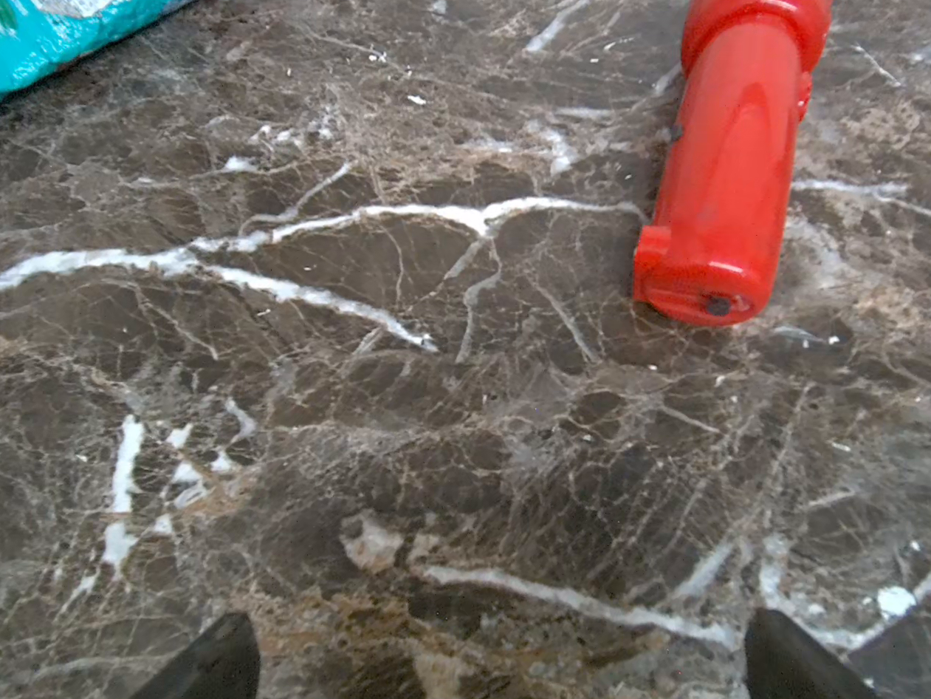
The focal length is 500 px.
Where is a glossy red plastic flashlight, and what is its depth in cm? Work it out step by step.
Pixel: (760, 12)
Endpoints: (679, 110), (796, 135)
Size in pixels = √((796 − 679)² + (135 − 110)²) = 120 px
Physical size ≈ 3.4 cm
Distance from the camera = focal length × physical size ÷ size in pixels = 500 × 3.4 ÷ 120 = 14.2 cm
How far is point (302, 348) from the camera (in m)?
0.154
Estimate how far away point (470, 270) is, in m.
0.165
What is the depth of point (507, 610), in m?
0.129
